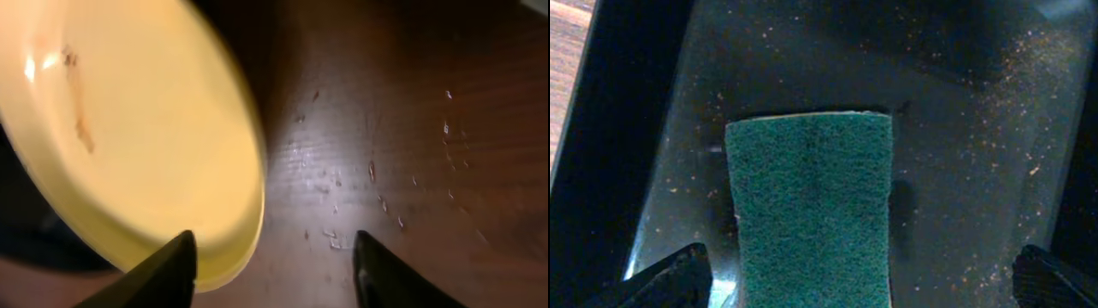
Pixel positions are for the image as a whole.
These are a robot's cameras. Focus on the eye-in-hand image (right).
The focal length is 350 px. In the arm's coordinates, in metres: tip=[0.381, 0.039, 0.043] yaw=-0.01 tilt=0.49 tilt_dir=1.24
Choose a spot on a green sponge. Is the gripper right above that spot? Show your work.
Green sponge: at (811, 214)
Going straight down, the gripper lands at: (845, 231)
Offset right in the picture ≈ -0.012 m
Offset up in the picture ≈ 0.007 m
Picture right, in the arm's axes = (cos(yaw), sin(yaw)) = (cos(-0.01), sin(-0.01)) = (1.000, -0.010)
Picture up, in the arm's axes = (-sin(yaw), cos(yaw)) = (0.010, 1.000)
Move = offset right × picture right + offset up × picture up = -0.012 × (1.000, -0.010) + 0.007 × (0.010, 1.000) = (-0.012, 0.007) m
Goal = tip + move = (0.381, 0.039) + (-0.012, 0.007) = (0.369, 0.046) m
Length of the move = √((-0.012)² + 0.007²) = 0.014 m
Lined up (within 0.02 m)? 0.014 < 0.02, so yes
